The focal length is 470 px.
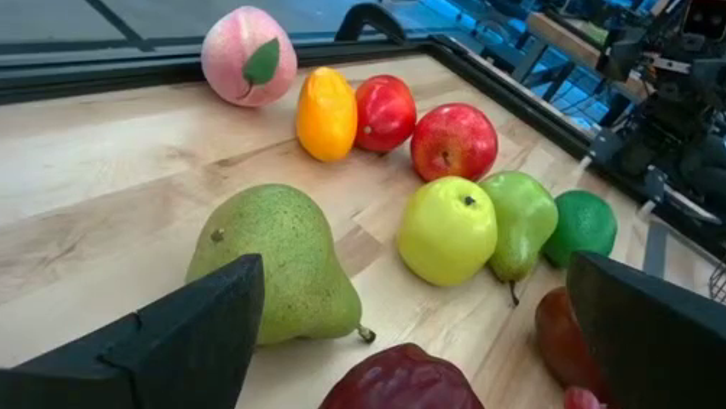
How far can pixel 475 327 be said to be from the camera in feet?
1.088

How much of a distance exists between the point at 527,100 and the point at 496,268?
489 millimetres

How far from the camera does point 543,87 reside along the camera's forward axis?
9.782 feet

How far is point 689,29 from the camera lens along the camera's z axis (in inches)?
19.75

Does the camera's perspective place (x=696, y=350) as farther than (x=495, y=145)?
No

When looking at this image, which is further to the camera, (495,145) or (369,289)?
(495,145)

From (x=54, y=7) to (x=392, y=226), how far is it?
2.341 metres

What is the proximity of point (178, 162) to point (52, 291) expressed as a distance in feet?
0.412

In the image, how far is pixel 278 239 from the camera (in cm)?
21.4

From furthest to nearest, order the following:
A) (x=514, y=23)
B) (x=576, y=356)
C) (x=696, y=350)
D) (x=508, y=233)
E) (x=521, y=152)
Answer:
(x=514, y=23), (x=521, y=152), (x=508, y=233), (x=576, y=356), (x=696, y=350)

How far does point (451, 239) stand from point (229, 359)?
24.2 centimetres

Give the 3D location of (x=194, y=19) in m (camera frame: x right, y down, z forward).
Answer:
(-0.921, -1.013, 2.548)

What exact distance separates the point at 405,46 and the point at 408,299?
504 millimetres

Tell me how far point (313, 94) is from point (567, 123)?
0.551 meters

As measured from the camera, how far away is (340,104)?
0.385 metres

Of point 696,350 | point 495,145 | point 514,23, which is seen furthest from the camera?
point 514,23

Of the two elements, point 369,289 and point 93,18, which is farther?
point 93,18

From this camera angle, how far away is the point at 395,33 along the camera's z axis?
684 millimetres

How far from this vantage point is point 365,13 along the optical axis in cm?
68.7

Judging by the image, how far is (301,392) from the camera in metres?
0.240

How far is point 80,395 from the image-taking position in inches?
2.05

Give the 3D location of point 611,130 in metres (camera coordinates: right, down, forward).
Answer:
(0.430, -0.128, 0.795)

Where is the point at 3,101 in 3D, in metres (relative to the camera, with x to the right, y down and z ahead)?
(-0.227, -0.065, 0.297)
